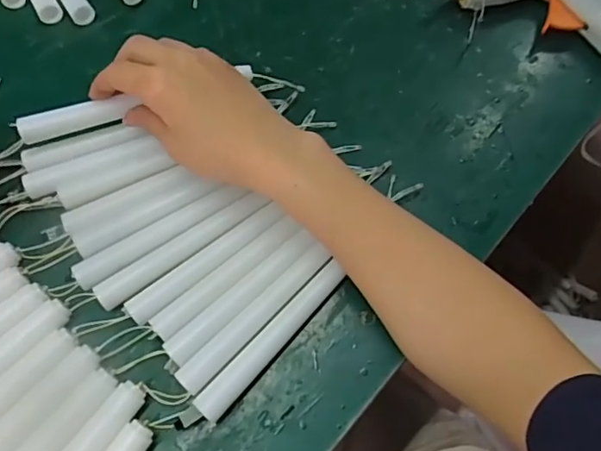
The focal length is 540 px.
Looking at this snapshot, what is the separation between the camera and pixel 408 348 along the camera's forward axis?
29.6cm

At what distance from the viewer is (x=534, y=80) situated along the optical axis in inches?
15.15

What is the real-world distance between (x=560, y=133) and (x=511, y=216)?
0.079 m

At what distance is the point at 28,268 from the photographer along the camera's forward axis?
0.338 metres

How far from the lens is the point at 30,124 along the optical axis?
34.4 centimetres

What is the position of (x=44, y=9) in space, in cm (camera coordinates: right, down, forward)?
(-19.3, -16.4, 40.9)

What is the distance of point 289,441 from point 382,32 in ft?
0.980

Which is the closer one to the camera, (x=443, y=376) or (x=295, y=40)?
(x=443, y=376)

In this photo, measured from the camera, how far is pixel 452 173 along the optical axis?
359mm

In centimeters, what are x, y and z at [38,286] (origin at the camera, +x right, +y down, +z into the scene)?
(-15.7, 3.7, 33.0)

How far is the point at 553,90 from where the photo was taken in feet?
1.251

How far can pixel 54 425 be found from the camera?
297mm

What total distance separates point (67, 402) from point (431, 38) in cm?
34.7

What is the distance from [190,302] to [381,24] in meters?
0.256

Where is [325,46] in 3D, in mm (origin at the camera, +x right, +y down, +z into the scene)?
(19, -136, 404)

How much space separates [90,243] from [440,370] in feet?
0.726

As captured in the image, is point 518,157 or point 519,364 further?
point 518,157

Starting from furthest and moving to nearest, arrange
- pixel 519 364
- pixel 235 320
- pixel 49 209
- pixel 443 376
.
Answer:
pixel 49 209
pixel 235 320
pixel 443 376
pixel 519 364

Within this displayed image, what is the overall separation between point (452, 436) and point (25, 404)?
15.31 inches

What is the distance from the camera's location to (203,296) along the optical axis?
32.4cm

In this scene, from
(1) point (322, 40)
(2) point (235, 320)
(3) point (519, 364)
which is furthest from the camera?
(1) point (322, 40)

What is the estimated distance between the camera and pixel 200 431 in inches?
11.93

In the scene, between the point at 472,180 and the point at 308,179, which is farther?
the point at 472,180
